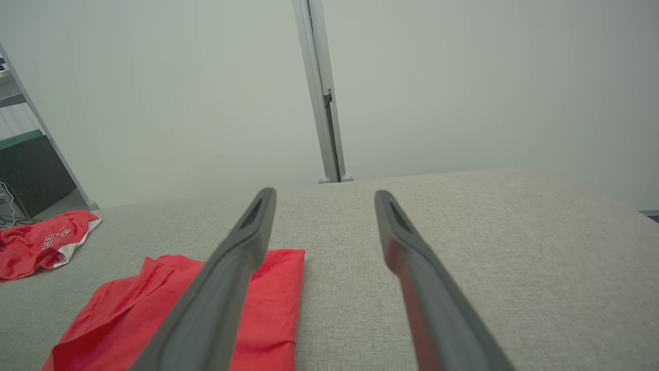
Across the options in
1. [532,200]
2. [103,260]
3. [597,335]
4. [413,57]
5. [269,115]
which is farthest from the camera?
[269,115]

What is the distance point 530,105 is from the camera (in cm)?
60.4

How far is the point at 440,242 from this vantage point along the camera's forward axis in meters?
0.279

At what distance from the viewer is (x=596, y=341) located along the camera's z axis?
0.545 ft

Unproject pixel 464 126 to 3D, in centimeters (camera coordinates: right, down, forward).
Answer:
(36.4, -14.6, 65.2)

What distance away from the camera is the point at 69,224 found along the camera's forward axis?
448 millimetres

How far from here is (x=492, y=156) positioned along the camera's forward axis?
26.61 inches

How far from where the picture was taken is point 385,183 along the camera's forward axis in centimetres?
44.2

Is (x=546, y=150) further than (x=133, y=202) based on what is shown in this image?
No

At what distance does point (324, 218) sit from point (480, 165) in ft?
1.826

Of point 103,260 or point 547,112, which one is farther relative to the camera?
point 547,112

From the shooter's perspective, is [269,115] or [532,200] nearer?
[532,200]

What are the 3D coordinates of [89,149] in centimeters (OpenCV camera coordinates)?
(-84.5, -11.6, 86.7)

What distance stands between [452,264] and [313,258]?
5.78 inches

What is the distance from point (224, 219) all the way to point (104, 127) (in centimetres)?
75.1

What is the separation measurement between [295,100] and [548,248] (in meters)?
0.613

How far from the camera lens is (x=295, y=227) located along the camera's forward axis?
0.347 metres

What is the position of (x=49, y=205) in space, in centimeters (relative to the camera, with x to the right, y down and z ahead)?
(-195.2, 17.2, 168.2)

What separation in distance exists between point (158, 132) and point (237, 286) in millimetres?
910

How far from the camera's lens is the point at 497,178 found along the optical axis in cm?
40.1

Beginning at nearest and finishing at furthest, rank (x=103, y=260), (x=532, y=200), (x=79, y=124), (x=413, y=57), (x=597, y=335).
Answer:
(x=597, y=335) < (x=532, y=200) < (x=103, y=260) < (x=413, y=57) < (x=79, y=124)

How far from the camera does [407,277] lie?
73 mm

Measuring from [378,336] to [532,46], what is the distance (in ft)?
2.311
